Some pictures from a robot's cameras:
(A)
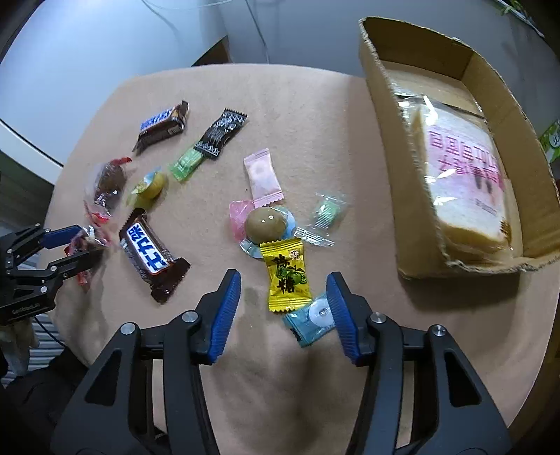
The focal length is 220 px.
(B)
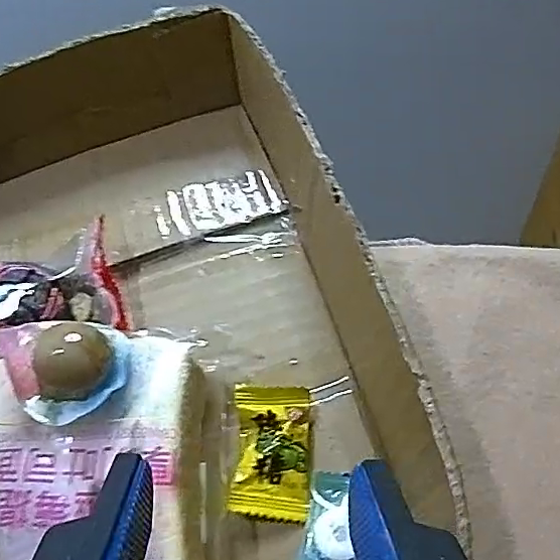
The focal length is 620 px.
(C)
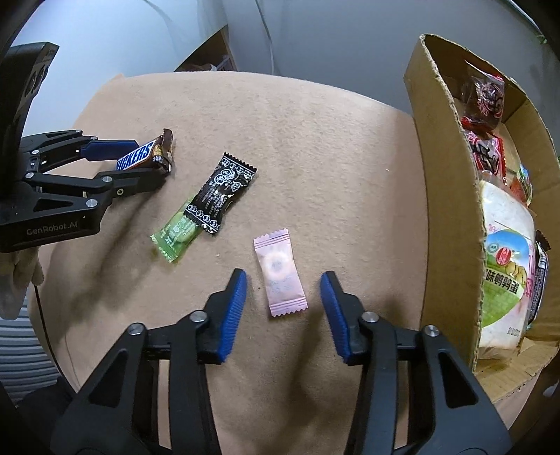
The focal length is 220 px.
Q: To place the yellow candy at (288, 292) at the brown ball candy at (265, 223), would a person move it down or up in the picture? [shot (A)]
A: Up
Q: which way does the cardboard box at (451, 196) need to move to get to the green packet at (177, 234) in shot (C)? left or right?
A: Left
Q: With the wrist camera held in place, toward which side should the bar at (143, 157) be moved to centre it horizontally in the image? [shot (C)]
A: Right
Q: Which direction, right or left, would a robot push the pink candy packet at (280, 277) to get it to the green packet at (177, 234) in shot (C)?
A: Left
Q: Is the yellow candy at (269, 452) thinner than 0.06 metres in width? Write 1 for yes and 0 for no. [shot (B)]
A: 1
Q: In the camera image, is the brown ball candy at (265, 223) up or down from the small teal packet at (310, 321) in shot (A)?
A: Up
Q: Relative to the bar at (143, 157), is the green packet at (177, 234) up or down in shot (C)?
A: Down
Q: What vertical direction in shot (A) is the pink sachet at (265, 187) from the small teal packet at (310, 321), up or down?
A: Up
